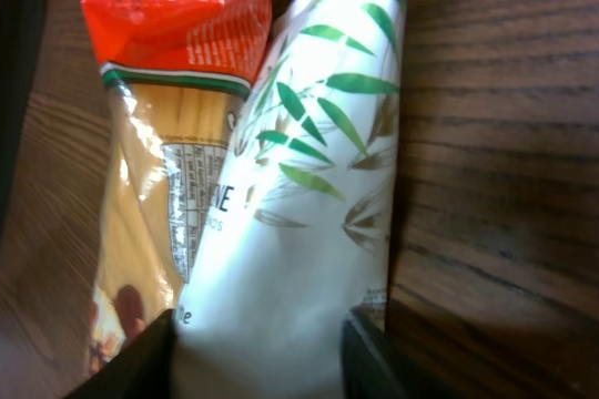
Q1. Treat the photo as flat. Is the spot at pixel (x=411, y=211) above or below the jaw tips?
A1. In the photo, the spot at pixel (x=411, y=211) is above the jaw tips.

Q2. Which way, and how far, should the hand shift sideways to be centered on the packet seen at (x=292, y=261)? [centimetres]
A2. The lateral shift required before the jaws line up with the packet seen at (x=292, y=261) is 0.7 cm to the right.

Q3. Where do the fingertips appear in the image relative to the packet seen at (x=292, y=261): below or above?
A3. The fingertips appear below the packet seen at (x=292, y=261) in the image.

